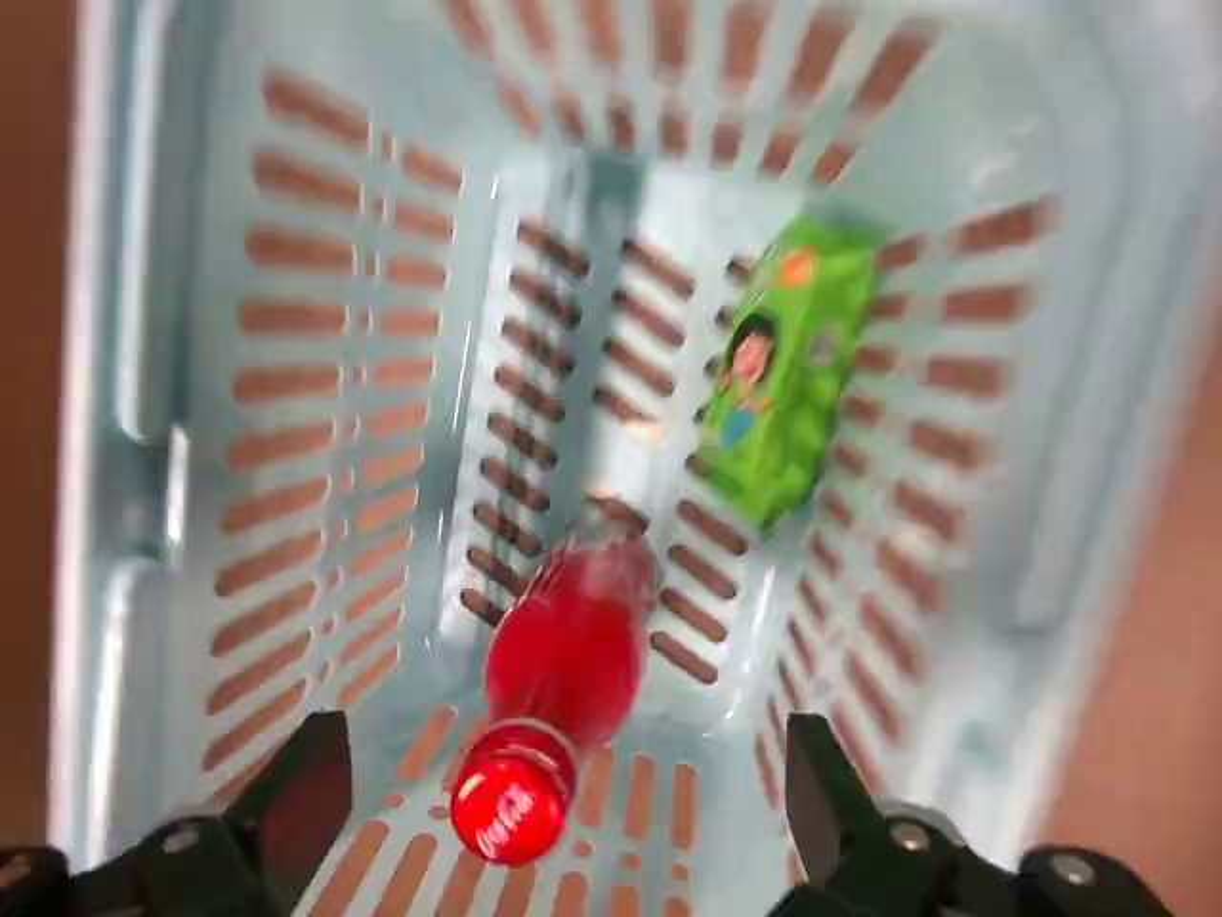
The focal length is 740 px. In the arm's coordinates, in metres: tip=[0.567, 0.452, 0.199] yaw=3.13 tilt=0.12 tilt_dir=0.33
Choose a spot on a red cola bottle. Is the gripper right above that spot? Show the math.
Red cola bottle: pixel (564, 658)
Spot straight below the gripper: (614, 602)
Error right in the image ≈ -0.011 m
Error up in the image ≈ -0.006 m
Image right, in the arm's axes = (cos(yaw), sin(yaw)) = (cos(3.13), sin(3.13)) = (-1.000, 0.012)
Image up, in the arm's axes = (-sin(yaw), cos(yaw)) = (-0.012, -1.000)
Move = error right × image right + error up × image up = -0.011 × (-1.000, 0.012) + (-0.006) × (-0.012, -1.000) = (0.011, 0.006) m
Target = tip + move = (0.567, 0.452) + (0.011, 0.006) = (0.578, 0.458) m
Distance to move = √(0.011² + 0.006²) = 0.013 m
Lined up (within 0.02 m)? 0.013 < 0.02, so yes
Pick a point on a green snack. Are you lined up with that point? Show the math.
Green snack: pixel (783, 373)
Spot straight below the gripper: (614, 602)
Error right in the image ≈ 0.056 m
Error up in the image ≈ 0.067 m
Image right, in the arm's axes = (cos(yaw), sin(yaw)) = (cos(3.13), sin(3.13)) = (-1.000, 0.012)
Image up, in the arm's axes = (-sin(yaw), cos(yaw)) = (-0.012, -1.000)
Move = error right × image right + error up × image up = 0.056 × (-1.000, 0.012) + 0.067 × (-0.012, -1.000) = (-0.057, -0.066) m
Target = tip + move = (0.567, 0.452) + (-0.057, -0.066) = (0.510, 0.386) m
Distance to move = √((-0.057)² + (-0.066)²) = 0.087 m
Lined up (within 0.02 m)? 0.087 ≥ 0.02, so no
